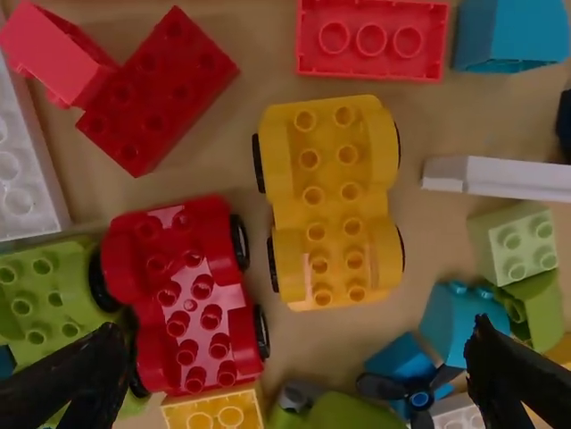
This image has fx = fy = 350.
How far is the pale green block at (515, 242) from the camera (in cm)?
17.0
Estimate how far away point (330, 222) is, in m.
0.16
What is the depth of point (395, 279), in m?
0.16
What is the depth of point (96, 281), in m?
0.16
